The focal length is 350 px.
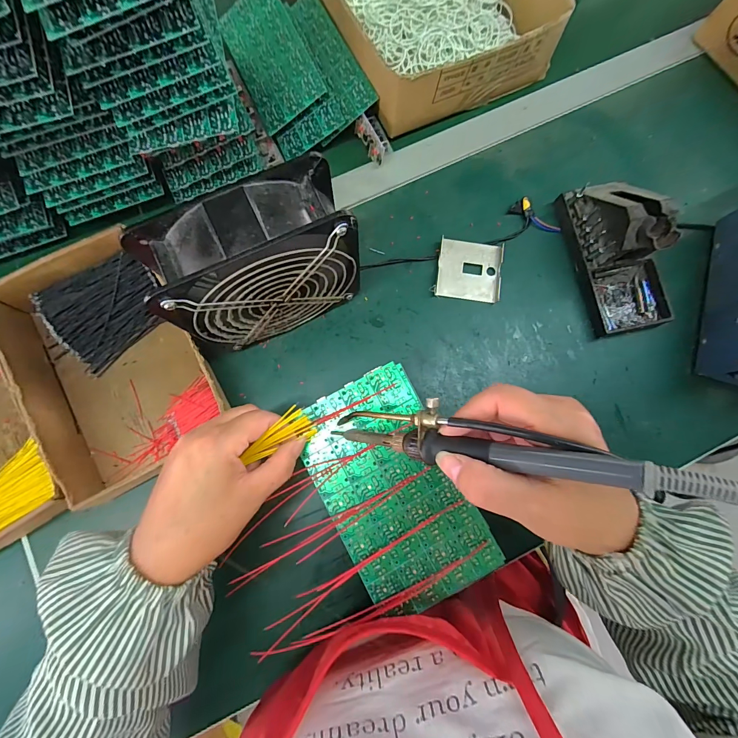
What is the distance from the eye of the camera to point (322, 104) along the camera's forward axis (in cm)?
38.8

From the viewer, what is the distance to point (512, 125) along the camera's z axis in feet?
1.350

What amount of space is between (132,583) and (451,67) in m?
0.499

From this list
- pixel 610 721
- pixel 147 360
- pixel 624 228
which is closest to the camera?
pixel 610 721

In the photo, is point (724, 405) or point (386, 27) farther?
point (386, 27)

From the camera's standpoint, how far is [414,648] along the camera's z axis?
242 millimetres

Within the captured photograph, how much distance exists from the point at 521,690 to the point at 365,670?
0.100 meters

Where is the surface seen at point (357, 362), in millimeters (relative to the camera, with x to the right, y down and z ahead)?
(-12, -7, 365)

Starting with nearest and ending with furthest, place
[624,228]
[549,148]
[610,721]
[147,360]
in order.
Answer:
[610,721], [624,228], [147,360], [549,148]

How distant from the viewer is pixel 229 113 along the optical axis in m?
0.326

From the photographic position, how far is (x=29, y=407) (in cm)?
30.9

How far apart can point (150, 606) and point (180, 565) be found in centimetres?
2.3

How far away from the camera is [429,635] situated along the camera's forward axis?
22.3cm

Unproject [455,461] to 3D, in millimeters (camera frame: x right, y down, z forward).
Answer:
(47, 51, 189)

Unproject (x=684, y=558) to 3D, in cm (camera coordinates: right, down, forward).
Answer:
(16.2, 9.8, 17.7)

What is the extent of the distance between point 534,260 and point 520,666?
36.0 centimetres

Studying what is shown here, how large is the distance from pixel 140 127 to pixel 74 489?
12.84 inches

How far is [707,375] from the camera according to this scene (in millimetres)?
358

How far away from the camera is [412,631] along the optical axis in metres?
0.224

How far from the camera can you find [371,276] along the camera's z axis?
37.7 cm

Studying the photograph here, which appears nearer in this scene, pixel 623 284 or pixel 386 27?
pixel 623 284

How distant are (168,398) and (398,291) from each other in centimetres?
26.3

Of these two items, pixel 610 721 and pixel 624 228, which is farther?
pixel 624 228
